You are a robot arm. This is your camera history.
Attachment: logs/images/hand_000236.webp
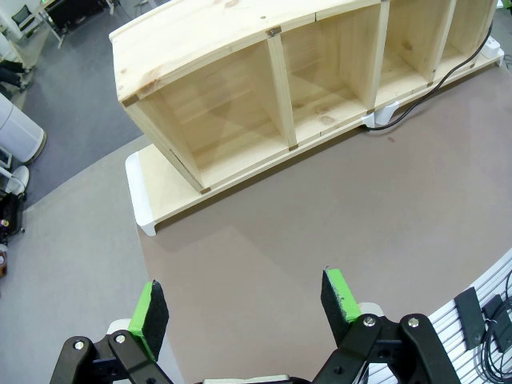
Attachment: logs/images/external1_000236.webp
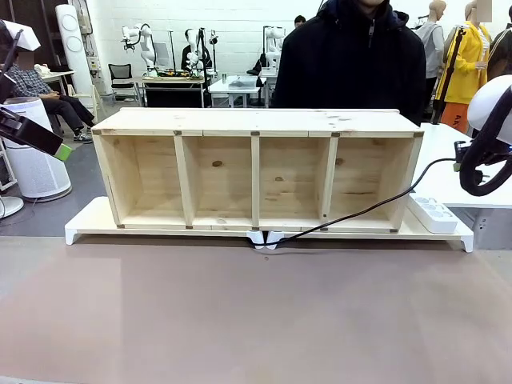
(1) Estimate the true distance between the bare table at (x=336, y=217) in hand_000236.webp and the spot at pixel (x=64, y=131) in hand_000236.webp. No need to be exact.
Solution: About 202 centimeters apart.
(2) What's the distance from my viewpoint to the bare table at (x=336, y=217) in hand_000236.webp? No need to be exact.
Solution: 55 centimeters.
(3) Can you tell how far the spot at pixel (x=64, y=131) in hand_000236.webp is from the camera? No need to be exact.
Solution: I'd estimate 175 centimeters.
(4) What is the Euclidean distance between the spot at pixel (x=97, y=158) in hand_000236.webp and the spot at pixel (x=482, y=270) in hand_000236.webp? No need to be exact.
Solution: Straight line: 182 centimeters.
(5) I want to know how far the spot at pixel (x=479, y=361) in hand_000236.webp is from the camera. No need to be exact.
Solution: Estimated at 36 centimeters.
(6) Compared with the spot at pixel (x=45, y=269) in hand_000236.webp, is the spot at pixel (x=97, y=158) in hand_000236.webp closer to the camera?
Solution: nope
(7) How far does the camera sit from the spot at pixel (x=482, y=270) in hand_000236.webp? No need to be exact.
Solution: The camera is 44 centimeters from the spot at pixel (x=482, y=270) in hand_000236.webp.
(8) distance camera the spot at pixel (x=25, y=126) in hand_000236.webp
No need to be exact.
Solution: Somewhere near 154 centimeters.
